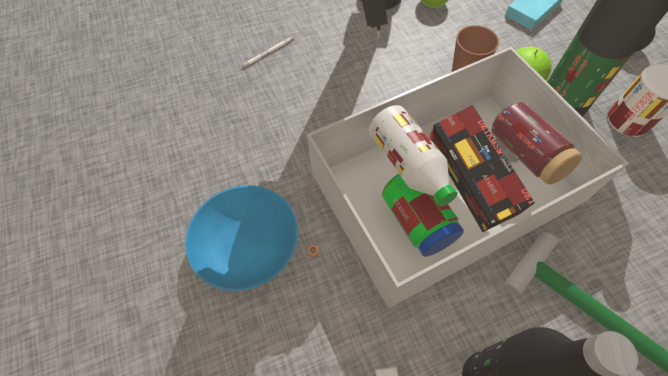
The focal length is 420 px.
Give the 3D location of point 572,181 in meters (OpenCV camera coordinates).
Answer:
(0.398, -0.011, 0.696)

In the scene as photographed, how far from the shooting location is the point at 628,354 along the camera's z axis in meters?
0.303

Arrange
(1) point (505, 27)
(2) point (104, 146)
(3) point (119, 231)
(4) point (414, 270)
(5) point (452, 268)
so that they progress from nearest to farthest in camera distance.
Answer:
(5) point (452, 268) → (4) point (414, 270) → (3) point (119, 231) → (2) point (104, 146) → (1) point (505, 27)

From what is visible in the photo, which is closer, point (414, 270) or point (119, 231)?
point (414, 270)

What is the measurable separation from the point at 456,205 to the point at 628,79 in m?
0.459

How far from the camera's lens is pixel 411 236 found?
0.618 meters

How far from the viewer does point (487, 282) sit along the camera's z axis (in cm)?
63.3

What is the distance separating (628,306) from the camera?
61.0cm

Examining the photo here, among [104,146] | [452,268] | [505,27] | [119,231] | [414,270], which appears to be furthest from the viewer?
[505,27]

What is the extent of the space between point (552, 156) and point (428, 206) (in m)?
0.193

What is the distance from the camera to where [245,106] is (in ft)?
2.643

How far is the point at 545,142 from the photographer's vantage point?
610 millimetres

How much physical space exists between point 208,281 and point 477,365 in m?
0.377

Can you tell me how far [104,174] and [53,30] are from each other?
42.9 centimetres

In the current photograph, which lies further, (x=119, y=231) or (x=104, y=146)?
(x=104, y=146)

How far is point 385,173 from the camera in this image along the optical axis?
0.724m

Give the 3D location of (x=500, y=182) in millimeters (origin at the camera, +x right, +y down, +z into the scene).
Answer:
(223, -7, 557)

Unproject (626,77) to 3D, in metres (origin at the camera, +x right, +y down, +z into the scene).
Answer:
(0.573, -0.215, 0.816)

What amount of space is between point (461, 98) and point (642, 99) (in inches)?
11.19

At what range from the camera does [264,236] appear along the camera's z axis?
67.3 centimetres

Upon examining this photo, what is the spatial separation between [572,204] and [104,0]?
1061mm

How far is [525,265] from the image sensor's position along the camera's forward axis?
0.617 m
